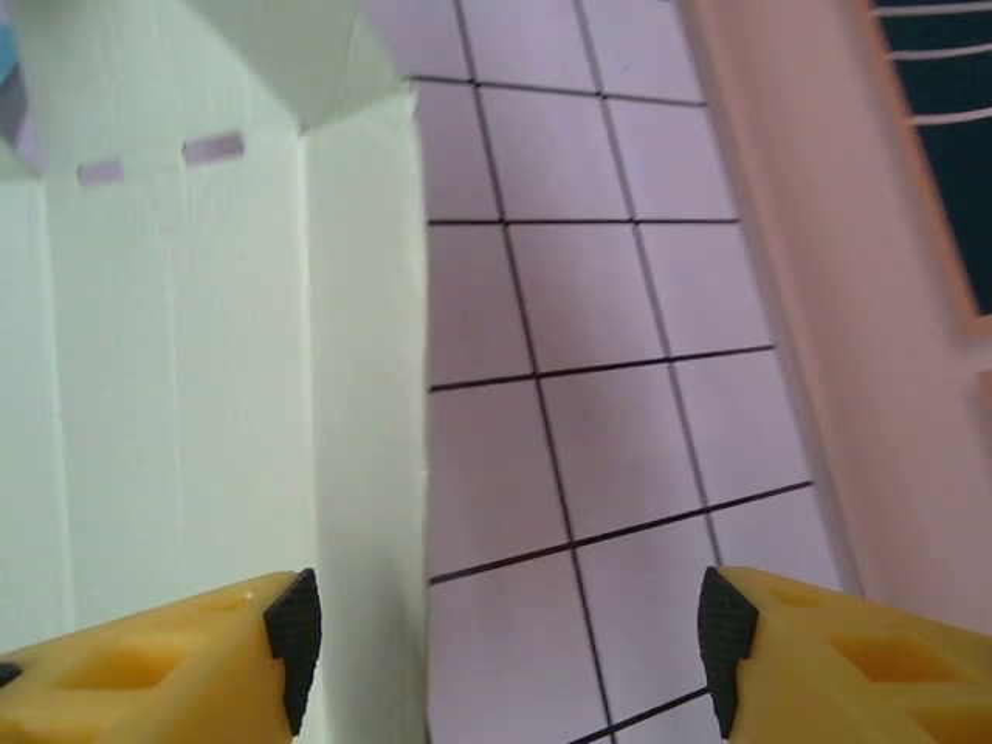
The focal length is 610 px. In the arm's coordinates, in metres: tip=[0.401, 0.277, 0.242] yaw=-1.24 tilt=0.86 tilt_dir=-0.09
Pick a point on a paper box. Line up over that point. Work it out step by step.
Paper box: pixel (211, 251)
Where the gripper would land: (305, 581)
Error right in the image ≈ -0.051 m
Error up in the image ≈ 0.077 m
Image right, in the arm's axes = (cos(yaw), sin(yaw)) = (cos(-1.24), sin(-1.24)) = (0.325, -0.946)
Image up, in the arm's axes = (-sin(yaw), cos(yaw)) = (0.946, 0.325)
Move = error right · image right + error up · image up = -0.051 · (0.325, -0.946) + 0.077 · (0.946, 0.325) = (0.056, 0.073) m
Goal = tip + move = (0.401, 0.277) + (0.056, 0.073) = (0.457, 0.350) m
Length of the move = √(0.056² + 0.073²) = 0.092 m
Lined up before moving (within 0.02 m)? 0.092 ≥ 0.02, so no
